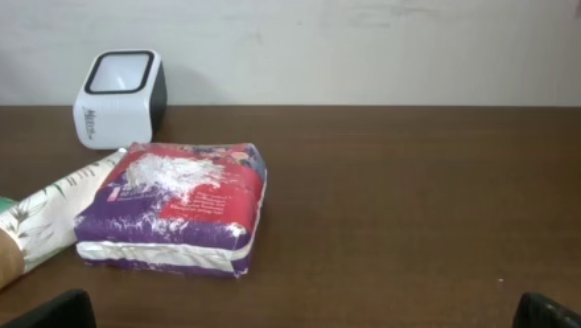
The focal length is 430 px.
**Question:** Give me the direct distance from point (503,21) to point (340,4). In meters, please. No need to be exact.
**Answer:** About 0.22 meters apart.

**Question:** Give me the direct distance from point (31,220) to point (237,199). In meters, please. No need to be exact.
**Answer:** About 0.16 meters apart.

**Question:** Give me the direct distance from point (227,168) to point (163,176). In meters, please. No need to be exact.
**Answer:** About 0.05 meters apart.

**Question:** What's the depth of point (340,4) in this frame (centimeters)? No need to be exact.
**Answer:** Maybe 56 centimeters.

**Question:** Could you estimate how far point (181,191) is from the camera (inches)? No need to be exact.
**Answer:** It's 13 inches away.

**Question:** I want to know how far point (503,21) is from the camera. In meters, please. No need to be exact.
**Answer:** About 0.55 meters.

